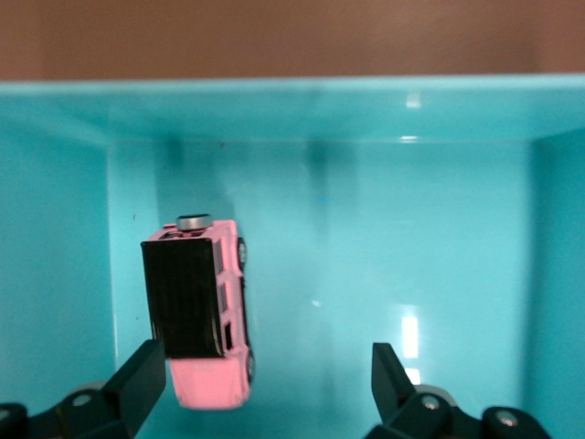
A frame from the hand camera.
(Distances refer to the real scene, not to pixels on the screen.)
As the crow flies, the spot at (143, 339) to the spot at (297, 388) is 4.5 inches.
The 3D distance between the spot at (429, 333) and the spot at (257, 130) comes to 6.9 inches.
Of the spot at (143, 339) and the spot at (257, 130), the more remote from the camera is the spot at (143, 339).
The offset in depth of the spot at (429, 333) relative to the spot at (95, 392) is 4.9 inches.
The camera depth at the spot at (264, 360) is 9.8 inches.
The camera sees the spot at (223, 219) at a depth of 8.9 inches.
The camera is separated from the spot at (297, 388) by 9.8 inches.
